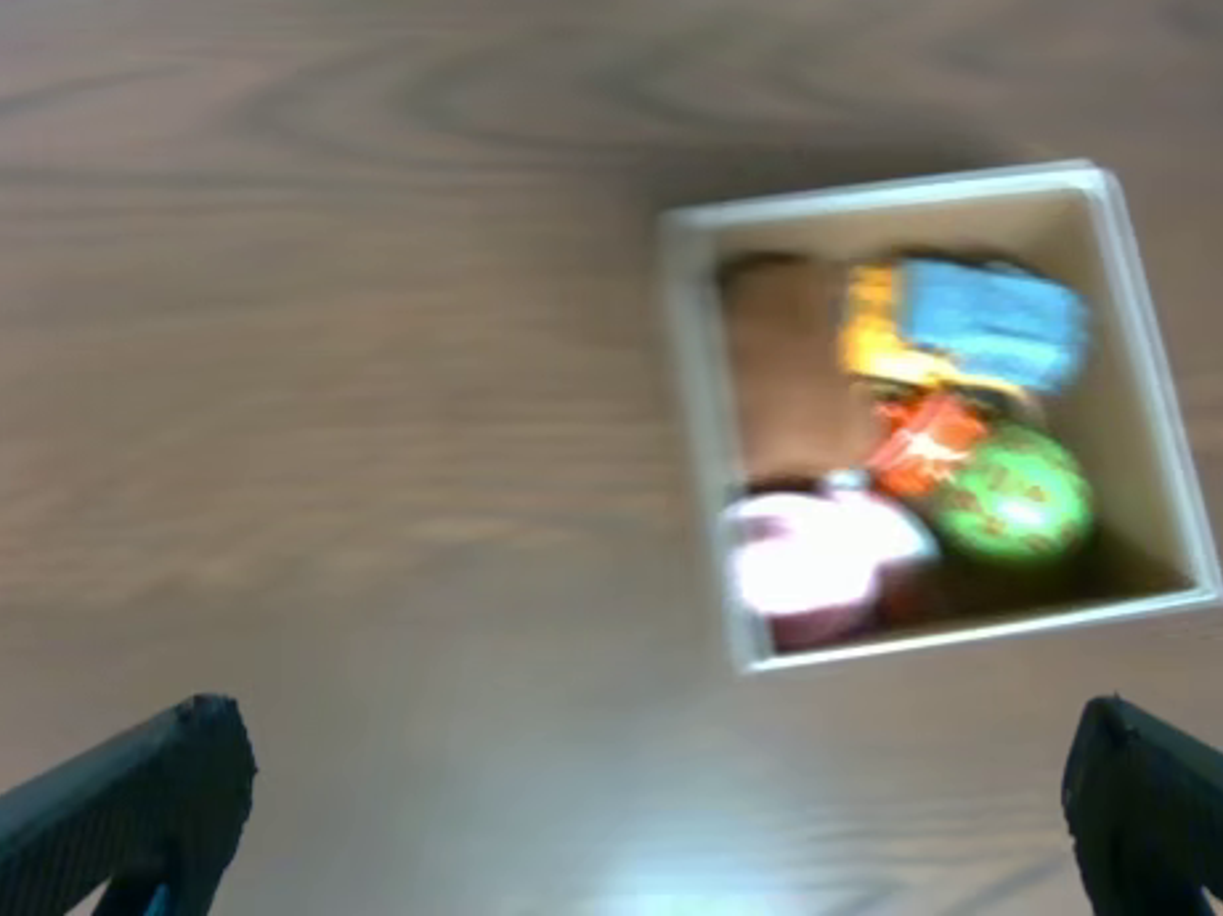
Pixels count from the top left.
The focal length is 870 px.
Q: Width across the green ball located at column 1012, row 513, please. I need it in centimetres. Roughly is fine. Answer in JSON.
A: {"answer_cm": 6}
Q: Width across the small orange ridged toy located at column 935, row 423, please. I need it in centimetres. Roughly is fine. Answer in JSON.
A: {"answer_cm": 5}
